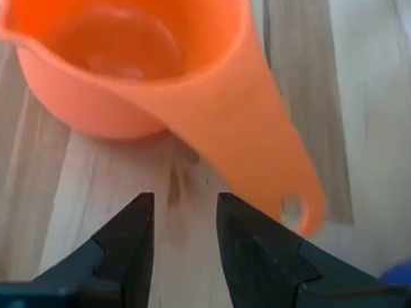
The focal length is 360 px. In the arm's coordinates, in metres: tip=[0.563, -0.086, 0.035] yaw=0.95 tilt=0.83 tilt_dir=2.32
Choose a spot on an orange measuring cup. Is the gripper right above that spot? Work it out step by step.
Orange measuring cup: pixel (133, 49)
Spot straight below the gripper: (161, 239)
Gap right in the image ≈ -0.014 m
Gap up in the image ≈ 0.087 m
Image right, in the arm's axes = (cos(yaw), sin(yaw)) = (cos(0.95), sin(0.95)) = (0.582, 0.813)
Image up, in the arm's axes = (-sin(yaw), cos(yaw)) = (-0.813, 0.582)
Move = gap right × image right + gap up × image up = -0.014 × (0.582, 0.813) + 0.087 × (-0.813, 0.582) = (-0.079, 0.039) m
New position = tip + move = (0.563, -0.086) + (-0.079, 0.039) = (0.484, -0.047) m
Length of the move = √((-0.079)² + 0.039²) = 0.088 m
Lined up (within 0.02 m)? 0.088 ≥ 0.02, so no
